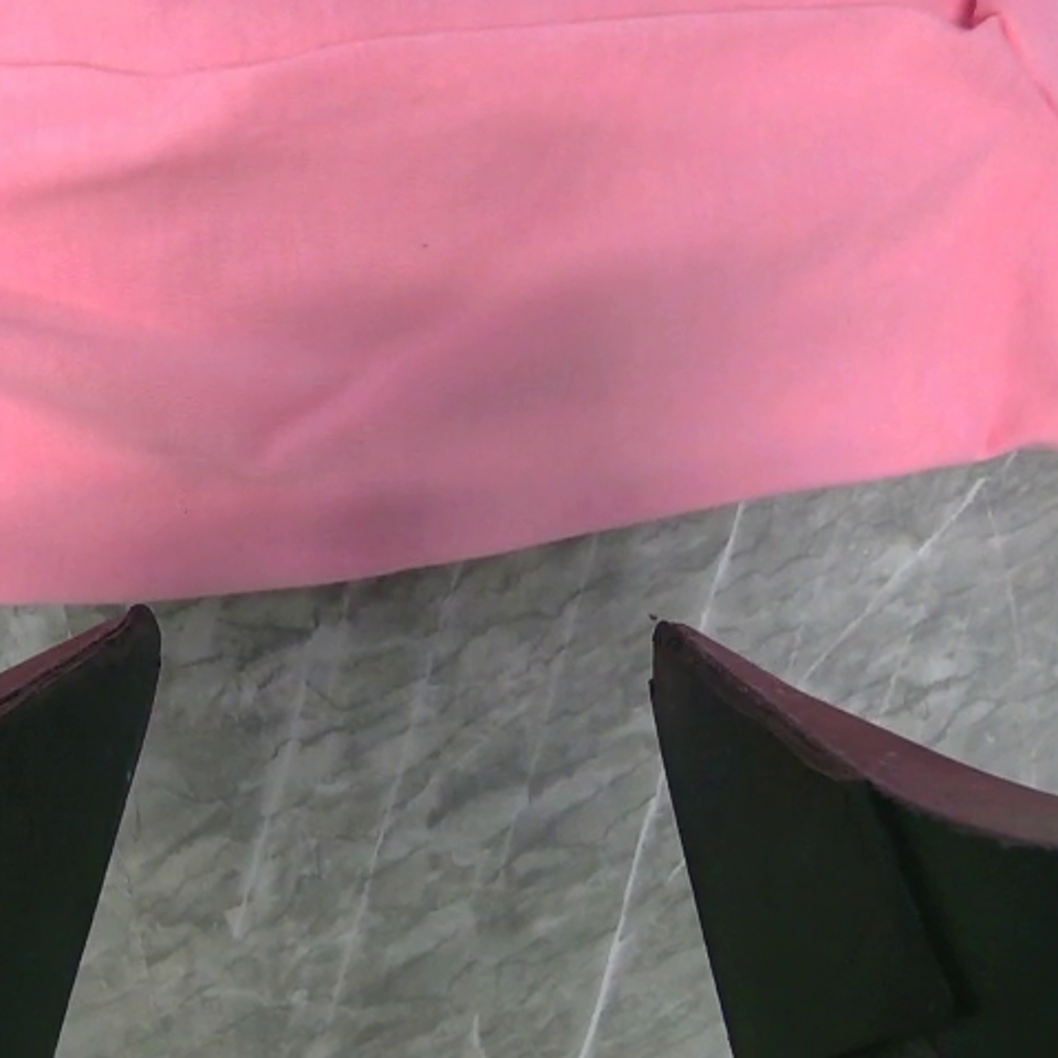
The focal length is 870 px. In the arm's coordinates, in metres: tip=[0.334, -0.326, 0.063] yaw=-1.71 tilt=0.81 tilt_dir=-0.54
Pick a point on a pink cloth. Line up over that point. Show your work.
Pink cloth: pixel (133, 298)
Where the gripper would land: (332, 584)
Offset right in the image ≈ -0.040 m
Offset up in the image ≈ 0.059 m
Image right, in the arm's axes = (cos(yaw), sin(yaw)) = (cos(-1.71), sin(-1.71)) = (-0.139, -0.990)
Image up, in the arm's axes = (-sin(yaw), cos(yaw)) = (0.990, -0.139)
Move = offset right × image right + offset up × image up = -0.040 × (-0.139, -0.990) + 0.059 × (0.990, -0.139) = (0.064, 0.031) m
New position = tip + move = (0.334, -0.326) + (0.064, 0.031) = (0.398, -0.295) m
Distance to move = √(0.064² + 0.031²) = 0.071 m
Lined up to begin with (within 0.02 m)? 0.071 ≥ 0.02, so no
